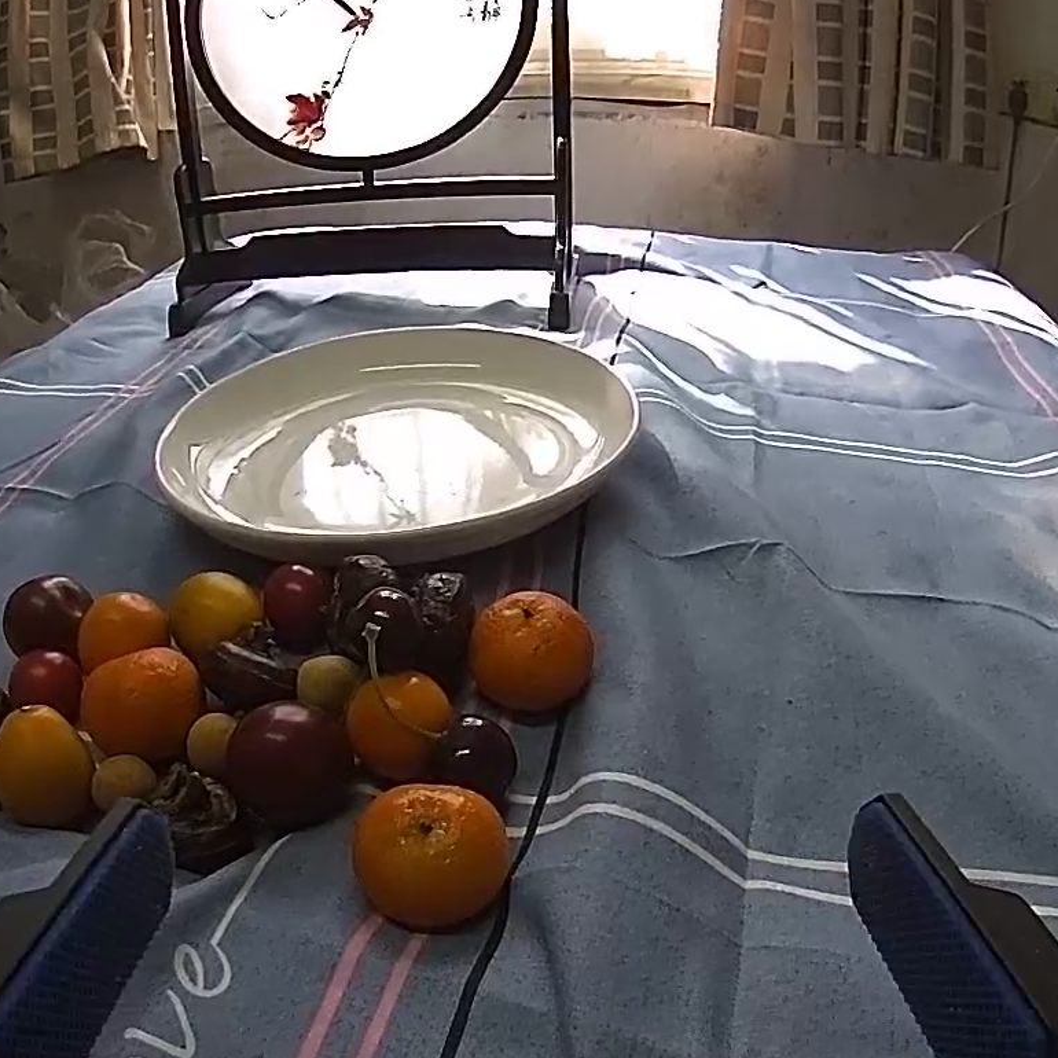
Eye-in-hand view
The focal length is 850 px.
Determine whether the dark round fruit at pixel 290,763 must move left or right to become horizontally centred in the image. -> right
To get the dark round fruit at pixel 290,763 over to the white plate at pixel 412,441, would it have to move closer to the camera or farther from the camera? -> farther
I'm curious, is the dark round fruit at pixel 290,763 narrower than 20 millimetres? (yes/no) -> no
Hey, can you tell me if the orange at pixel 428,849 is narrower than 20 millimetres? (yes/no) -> no
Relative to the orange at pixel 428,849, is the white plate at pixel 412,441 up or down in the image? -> up
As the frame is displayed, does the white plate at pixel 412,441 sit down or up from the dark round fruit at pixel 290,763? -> up
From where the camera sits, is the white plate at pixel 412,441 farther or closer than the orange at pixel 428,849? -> farther
